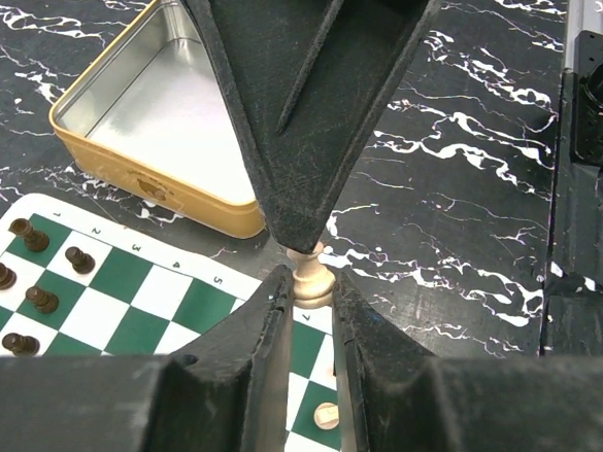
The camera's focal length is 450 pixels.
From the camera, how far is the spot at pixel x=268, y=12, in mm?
116 mm.
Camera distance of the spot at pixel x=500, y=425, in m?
0.030 m.
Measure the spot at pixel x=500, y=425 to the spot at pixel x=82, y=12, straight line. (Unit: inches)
22.3 in.
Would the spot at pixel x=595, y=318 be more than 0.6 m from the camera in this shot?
No.
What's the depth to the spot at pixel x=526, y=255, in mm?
384 mm.
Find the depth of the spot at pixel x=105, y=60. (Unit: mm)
389 mm.
